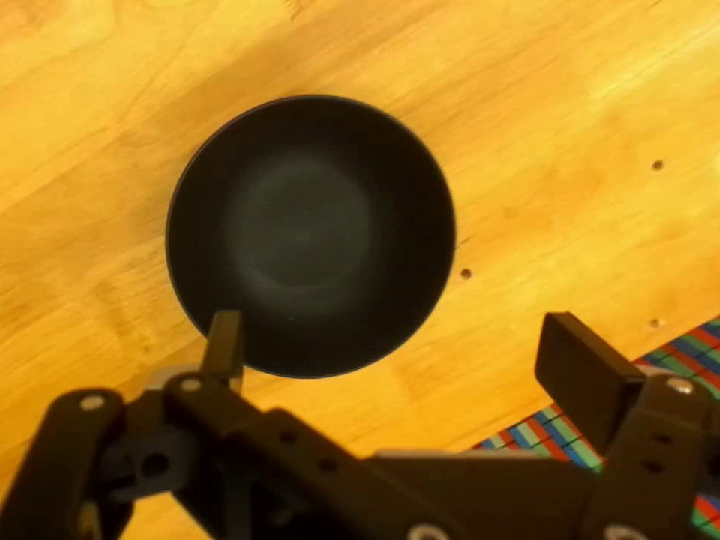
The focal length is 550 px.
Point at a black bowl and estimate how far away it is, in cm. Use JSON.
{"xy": [304, 225], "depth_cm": 39.9}
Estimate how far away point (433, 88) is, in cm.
37.9
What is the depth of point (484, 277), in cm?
43.0
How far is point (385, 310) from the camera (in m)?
0.379
